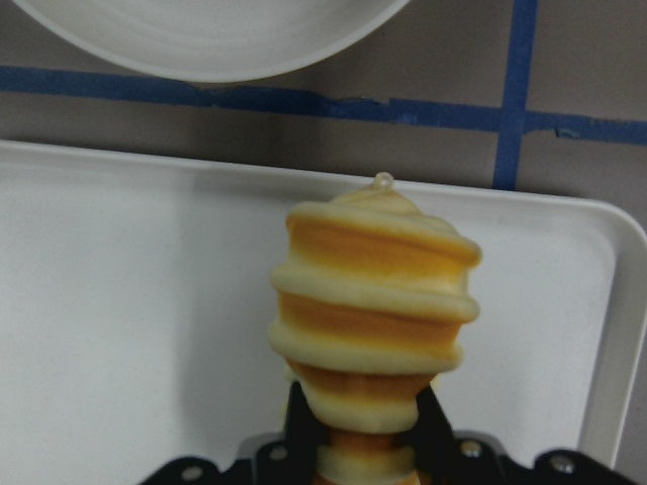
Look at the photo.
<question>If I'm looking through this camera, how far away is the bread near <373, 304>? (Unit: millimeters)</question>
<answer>128 mm</answer>
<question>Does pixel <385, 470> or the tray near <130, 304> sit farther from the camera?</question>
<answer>the tray near <130, 304></answer>
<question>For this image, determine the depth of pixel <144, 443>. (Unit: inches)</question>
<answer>8.6 in</answer>
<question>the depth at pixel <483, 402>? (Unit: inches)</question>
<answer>8.6 in</answer>
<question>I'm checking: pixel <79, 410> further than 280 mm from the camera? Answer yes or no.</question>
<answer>no</answer>
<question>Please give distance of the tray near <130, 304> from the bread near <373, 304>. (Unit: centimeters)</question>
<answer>12.7 cm</answer>
